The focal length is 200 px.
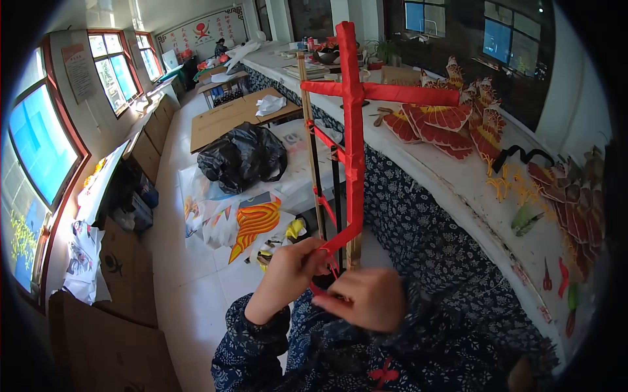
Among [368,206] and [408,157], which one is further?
[368,206]

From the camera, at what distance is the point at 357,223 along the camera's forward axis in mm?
308

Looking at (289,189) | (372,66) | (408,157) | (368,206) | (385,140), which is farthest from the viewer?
(372,66)

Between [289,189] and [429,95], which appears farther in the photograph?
[289,189]

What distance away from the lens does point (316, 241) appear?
0.956 feet

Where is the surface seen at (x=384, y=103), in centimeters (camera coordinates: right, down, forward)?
(37.5, -44.6, 91.2)

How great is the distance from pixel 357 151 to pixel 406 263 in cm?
90.1

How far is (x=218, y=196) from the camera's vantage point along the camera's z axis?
34.54 inches

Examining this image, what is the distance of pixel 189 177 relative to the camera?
1026 millimetres

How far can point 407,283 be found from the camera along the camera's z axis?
0.23m

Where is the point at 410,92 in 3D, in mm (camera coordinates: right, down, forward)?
(107, -106, 178)

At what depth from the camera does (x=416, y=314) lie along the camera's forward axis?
0.19 metres

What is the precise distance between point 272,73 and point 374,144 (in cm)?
139.7

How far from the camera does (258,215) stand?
87.5cm

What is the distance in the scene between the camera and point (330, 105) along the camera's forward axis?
3.244 feet

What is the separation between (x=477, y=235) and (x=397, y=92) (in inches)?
22.60

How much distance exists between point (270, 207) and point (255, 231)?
0.15 metres

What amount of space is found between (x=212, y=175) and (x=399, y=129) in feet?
2.81

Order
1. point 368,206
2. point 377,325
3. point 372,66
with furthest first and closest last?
1. point 372,66
2. point 368,206
3. point 377,325

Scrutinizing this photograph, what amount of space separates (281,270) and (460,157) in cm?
74.9

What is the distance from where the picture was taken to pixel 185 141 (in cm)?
359.5

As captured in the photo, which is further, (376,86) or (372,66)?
(372,66)

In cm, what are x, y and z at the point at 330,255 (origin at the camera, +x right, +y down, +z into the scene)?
(3.1, 10.2, 31.3)
